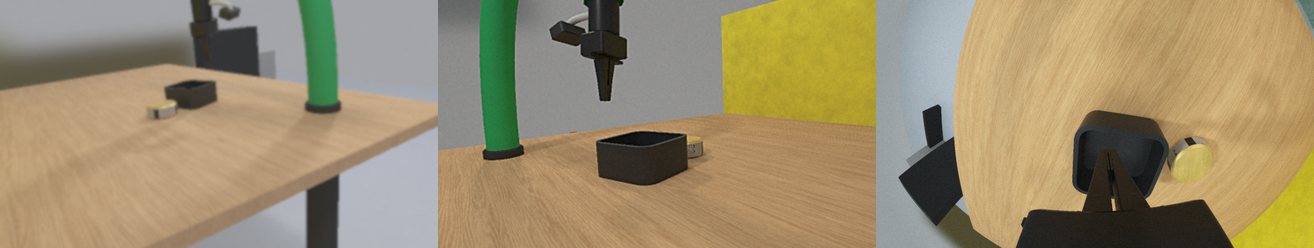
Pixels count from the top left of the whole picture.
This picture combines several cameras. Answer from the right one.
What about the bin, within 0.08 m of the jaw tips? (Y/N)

N.

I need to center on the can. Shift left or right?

My answer: right.

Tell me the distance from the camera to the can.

Roughly 0.229 m from the viewpoint.

